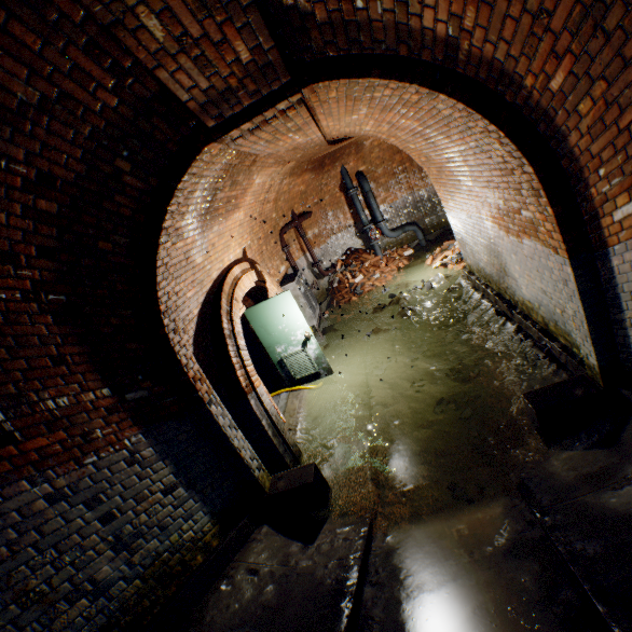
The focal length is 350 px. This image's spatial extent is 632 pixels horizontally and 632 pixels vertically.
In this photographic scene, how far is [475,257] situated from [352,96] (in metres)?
4.86

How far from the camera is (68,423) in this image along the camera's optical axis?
2.79 m

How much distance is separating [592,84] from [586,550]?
124 inches

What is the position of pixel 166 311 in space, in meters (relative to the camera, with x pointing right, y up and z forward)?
(-1.65, 0.06, 3.84)

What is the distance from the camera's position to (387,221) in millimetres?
11940

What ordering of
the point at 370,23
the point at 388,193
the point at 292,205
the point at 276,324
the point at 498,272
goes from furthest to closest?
the point at 388,193 → the point at 292,205 → the point at 276,324 → the point at 498,272 → the point at 370,23

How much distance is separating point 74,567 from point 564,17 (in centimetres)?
471

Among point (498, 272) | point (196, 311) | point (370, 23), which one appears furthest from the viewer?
point (498, 272)

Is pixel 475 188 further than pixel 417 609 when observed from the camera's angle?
Yes

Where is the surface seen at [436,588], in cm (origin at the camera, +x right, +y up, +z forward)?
(98, -221, 285)

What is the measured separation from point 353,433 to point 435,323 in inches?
128

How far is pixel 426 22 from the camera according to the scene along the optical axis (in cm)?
234

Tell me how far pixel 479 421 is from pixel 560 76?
4271 mm

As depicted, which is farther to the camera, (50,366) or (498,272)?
(498,272)

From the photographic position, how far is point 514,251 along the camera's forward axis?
4995 mm

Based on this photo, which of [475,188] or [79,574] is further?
[475,188]

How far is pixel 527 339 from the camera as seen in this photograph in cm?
555

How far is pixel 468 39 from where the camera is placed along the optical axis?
7.76ft

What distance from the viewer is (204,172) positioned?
3688 mm

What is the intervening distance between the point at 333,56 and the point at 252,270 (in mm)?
4779

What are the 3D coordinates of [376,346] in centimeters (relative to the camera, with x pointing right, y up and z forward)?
(144, -71, 813)

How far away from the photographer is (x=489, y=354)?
611 cm

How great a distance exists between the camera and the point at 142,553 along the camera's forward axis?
2.99 m
